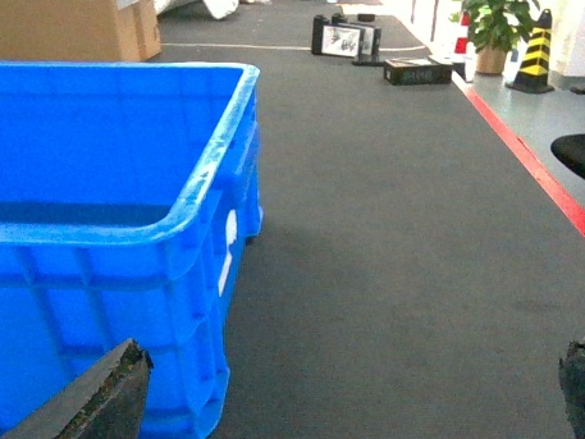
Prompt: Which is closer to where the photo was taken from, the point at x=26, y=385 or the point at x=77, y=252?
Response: point at x=77, y=252

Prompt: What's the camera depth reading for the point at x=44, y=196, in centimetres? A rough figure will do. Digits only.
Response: 58

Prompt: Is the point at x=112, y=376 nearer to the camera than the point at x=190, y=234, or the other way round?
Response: point at x=112, y=376

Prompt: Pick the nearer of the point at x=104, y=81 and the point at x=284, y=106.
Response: point at x=104, y=81

